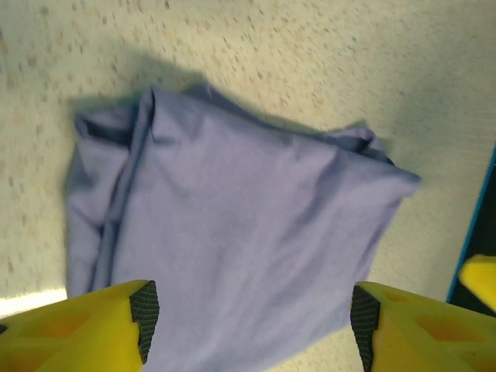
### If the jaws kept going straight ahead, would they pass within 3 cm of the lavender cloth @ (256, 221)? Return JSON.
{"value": false}

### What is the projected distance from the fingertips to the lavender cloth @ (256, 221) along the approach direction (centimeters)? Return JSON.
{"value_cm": 12.8}

